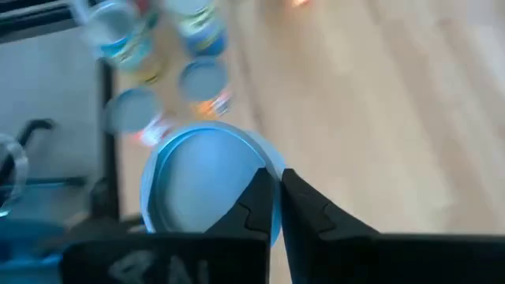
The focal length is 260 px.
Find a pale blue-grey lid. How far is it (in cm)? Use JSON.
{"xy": [203, 76], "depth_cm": 34.0}
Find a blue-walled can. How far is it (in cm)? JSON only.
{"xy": [200, 26], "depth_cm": 33.3}
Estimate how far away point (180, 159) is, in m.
0.119
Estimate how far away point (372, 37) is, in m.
0.441
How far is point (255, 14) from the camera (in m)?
0.480
